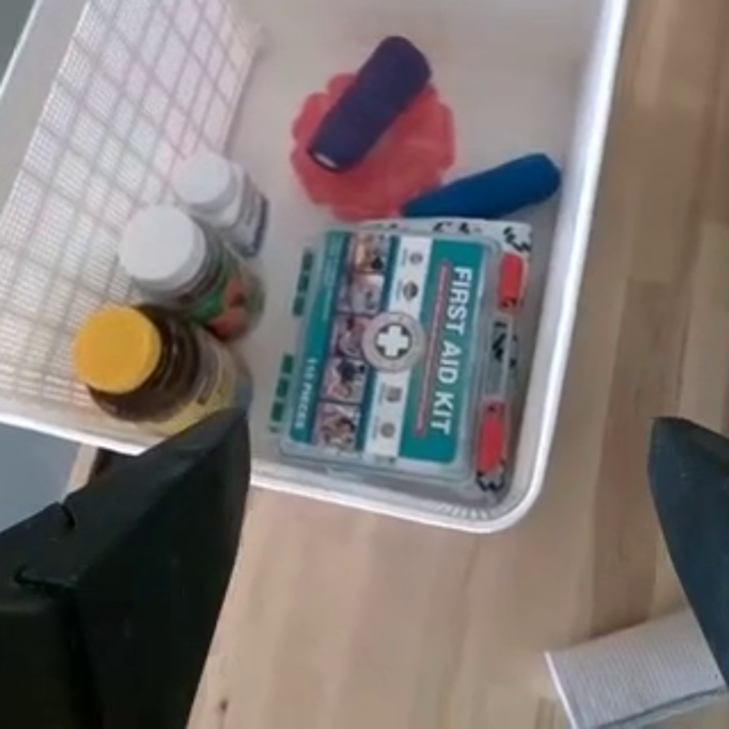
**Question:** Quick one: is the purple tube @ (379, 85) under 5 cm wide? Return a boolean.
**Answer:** True

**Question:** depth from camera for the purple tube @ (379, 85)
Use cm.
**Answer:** In this image, the depth of the purple tube @ (379, 85) is roughly 52.2 cm.

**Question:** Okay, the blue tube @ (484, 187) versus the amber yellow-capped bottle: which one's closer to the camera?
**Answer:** Out of the blue tube @ (484, 187) and the amber yellow-capped bottle, closest to the camera is the amber yellow-capped bottle.

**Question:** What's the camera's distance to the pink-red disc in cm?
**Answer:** The distance between the camera and the pink-red disc comes out to 53.4 cm.

